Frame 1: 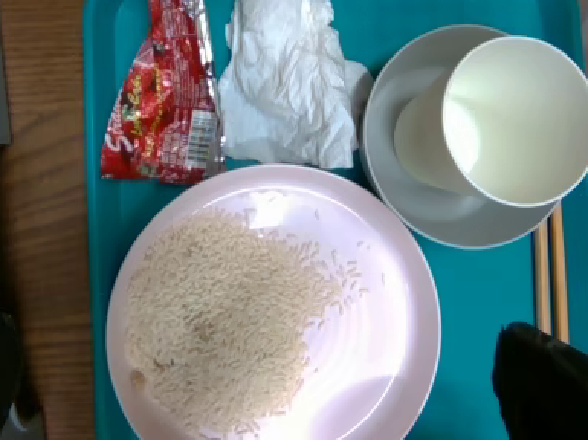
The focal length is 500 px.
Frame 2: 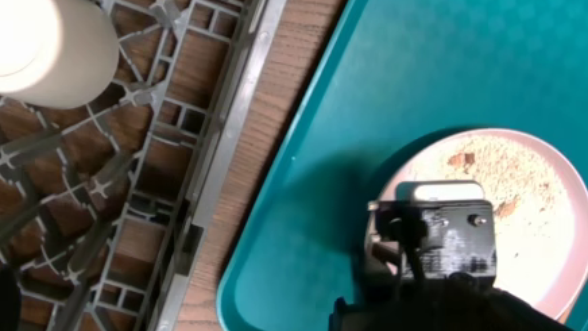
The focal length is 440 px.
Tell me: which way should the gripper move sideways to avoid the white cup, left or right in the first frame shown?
left
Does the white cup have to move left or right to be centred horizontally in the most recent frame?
right
